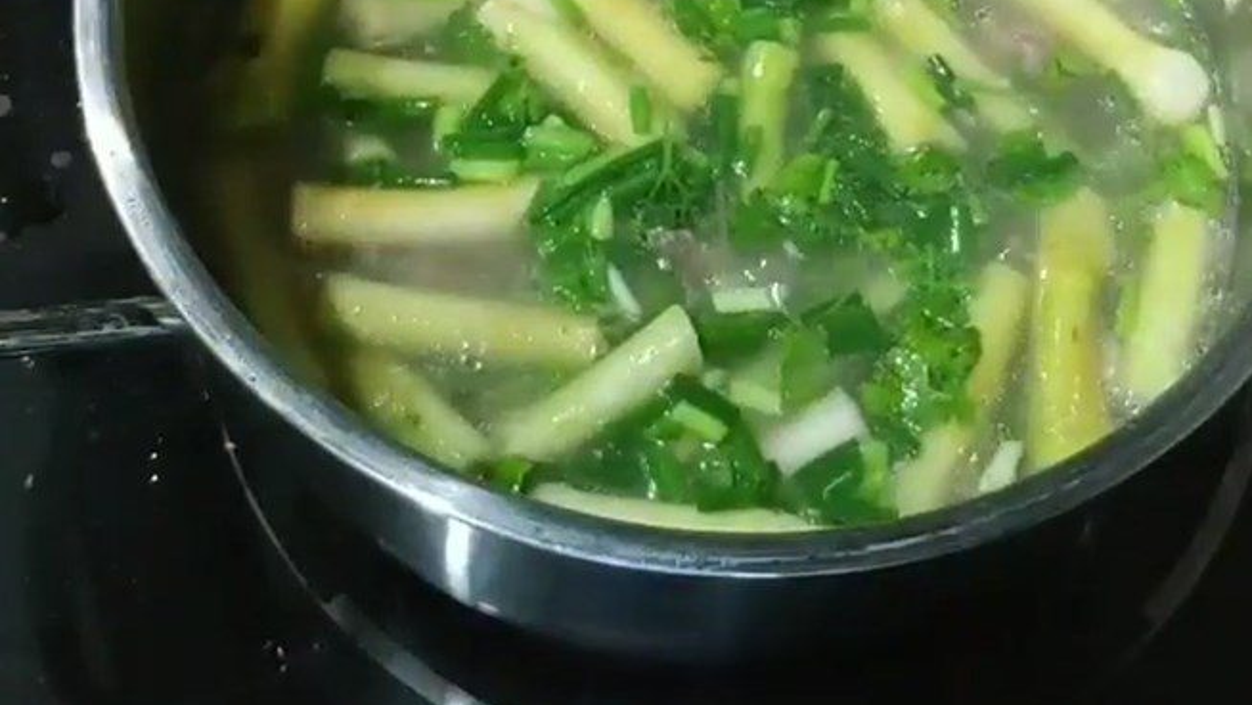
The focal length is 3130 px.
Along the viewing direction, how far away is the soup in pot @ 722,140?
a: 7.4 in
b: 26.2 in
c: 13.9 in
b
What depth does the camera see the sliced bamboo shoot @ 1067,332 at?
a: 24.9 in
b: 50.1 in
a
How far is the pot rim @ 590,531 from where the picture was taken?
a: 12.8 in
b: 7.9 in
c: 20.7 in
d: 4.9 in
c
Where along the depth axis is the spot at pixel 862,263, counting from the camera?
a: 55.6 in
b: 25.6 in
b
What depth would a depth sensor at the camera report for the spot at pixel 148,464?
a: 52.3 in
b: 112.8 in
c: 243.0 in
d: 24.3 in
d
